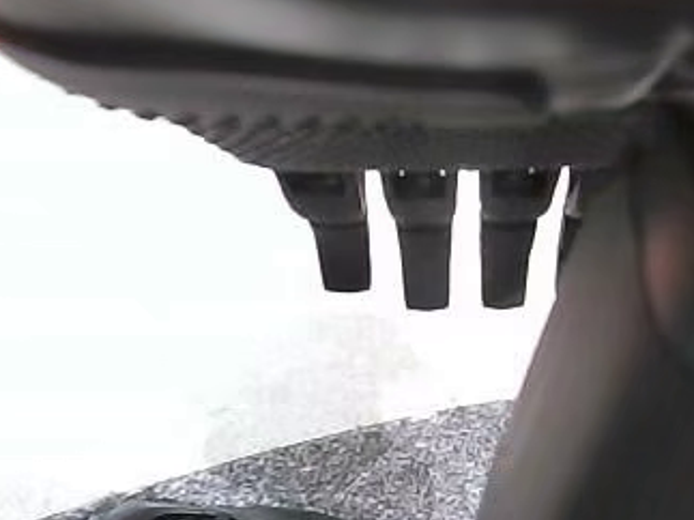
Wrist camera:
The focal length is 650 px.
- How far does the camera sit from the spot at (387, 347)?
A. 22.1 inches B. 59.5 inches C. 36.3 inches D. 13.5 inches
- A. 22.1 inches
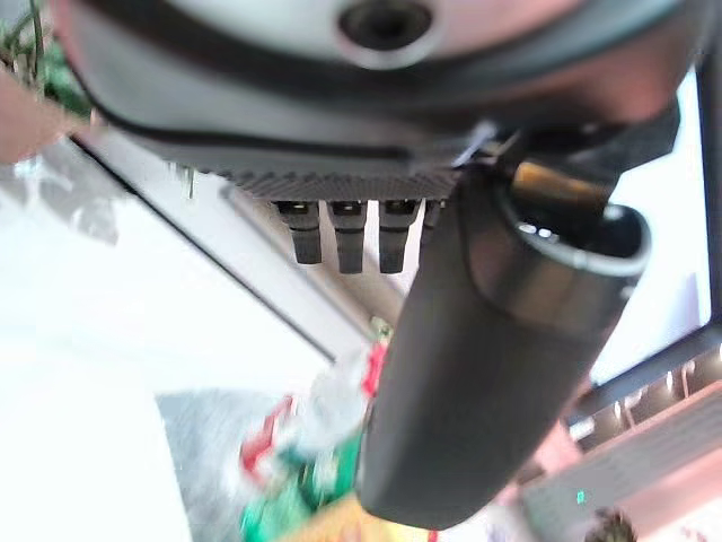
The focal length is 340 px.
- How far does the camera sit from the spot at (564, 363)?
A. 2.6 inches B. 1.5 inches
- A. 2.6 inches
